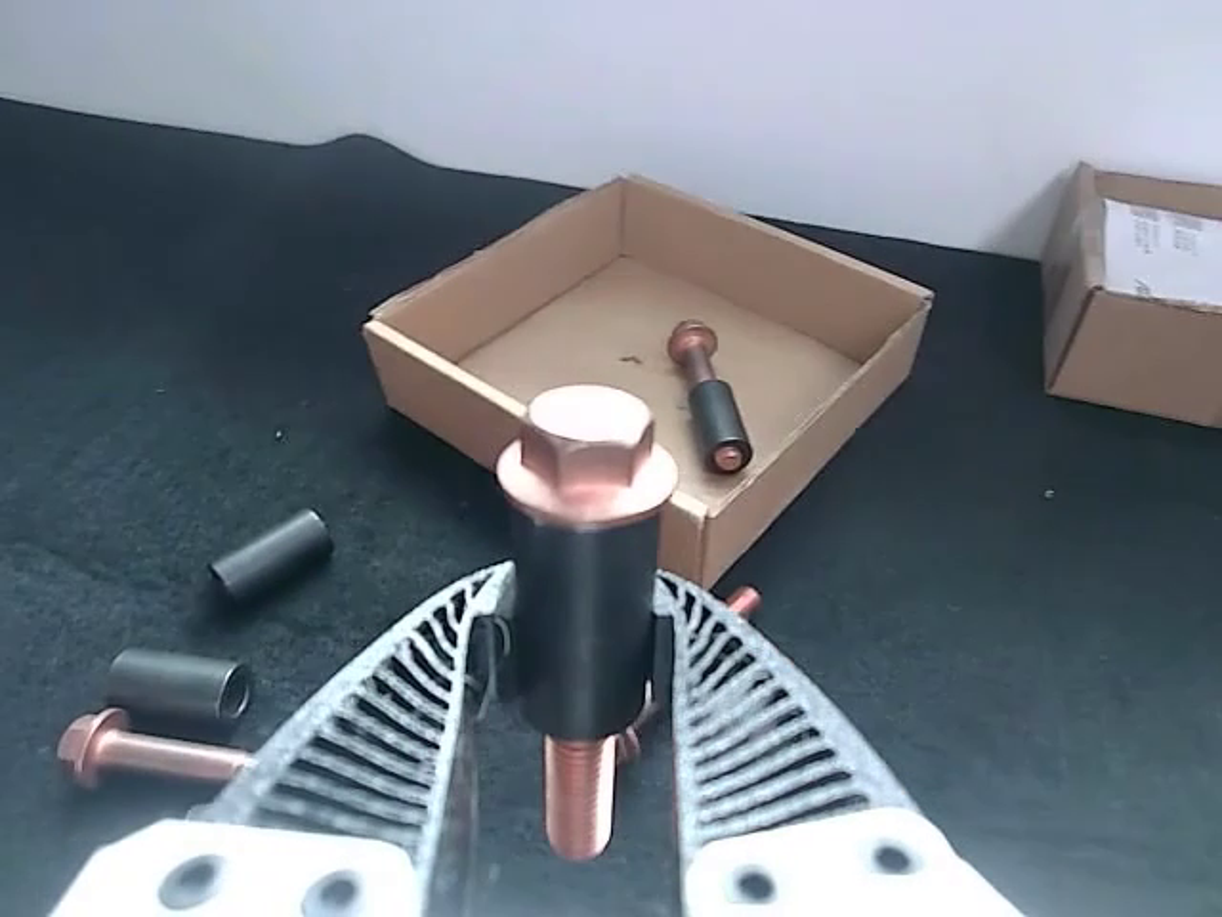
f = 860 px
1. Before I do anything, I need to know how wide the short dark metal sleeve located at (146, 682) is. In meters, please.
0.017 meters.
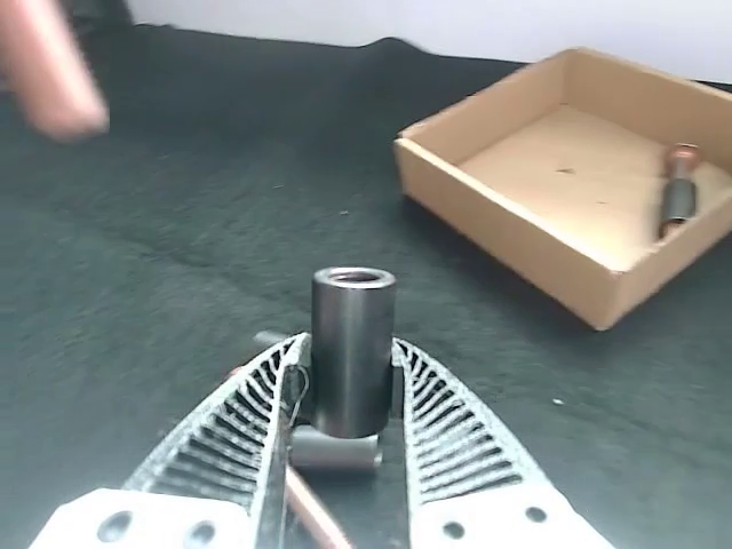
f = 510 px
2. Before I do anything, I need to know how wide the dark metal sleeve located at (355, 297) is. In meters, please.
0.019 meters.
